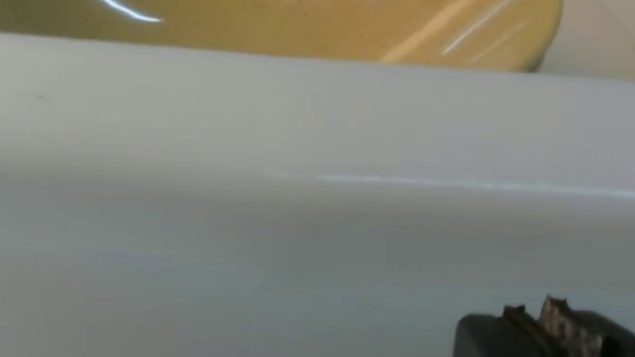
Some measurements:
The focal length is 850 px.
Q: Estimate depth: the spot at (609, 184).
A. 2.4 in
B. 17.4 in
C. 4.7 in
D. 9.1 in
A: C.
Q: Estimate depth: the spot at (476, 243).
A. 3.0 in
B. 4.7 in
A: B.
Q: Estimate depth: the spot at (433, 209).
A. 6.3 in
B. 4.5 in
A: B.
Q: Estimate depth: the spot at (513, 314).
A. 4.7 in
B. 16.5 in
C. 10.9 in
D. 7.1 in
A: A.
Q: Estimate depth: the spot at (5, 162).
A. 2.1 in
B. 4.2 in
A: B.
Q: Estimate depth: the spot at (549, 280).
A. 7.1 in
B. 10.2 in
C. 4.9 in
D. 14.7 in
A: C.
